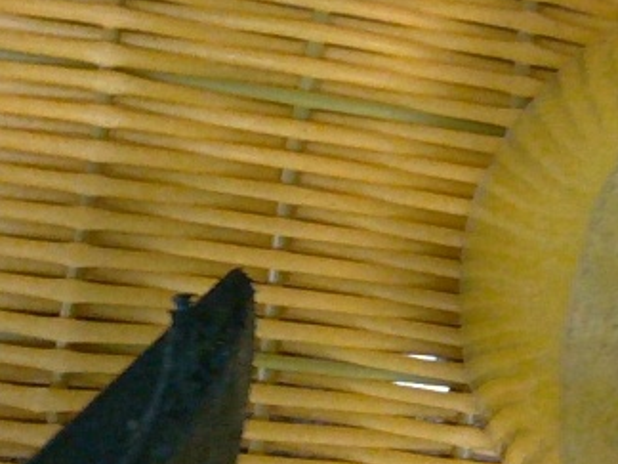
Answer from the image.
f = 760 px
Give me the difference in range between pixel (x=283, y=52) and pixel (x=233, y=317), the first being farther. Measure in inches. Number only.
Answer: 1.4
Pixel (x=517, y=46) is how far from the camera, in inches? Number only.
Answer: 4.9
Estimate the true distance between pixel (x=351, y=195) and pixel (x=517, y=46). Measure in inches. Number only.
Answer: 1.5
Work out whether pixel (x=252, y=306) or pixel (x=27, y=335) is the more distant one.
Answer: pixel (x=27, y=335)
Tell me which of pixel (x=351, y=195) and pixel (x=237, y=289) sits nearer to the lens.
Answer: pixel (x=237, y=289)
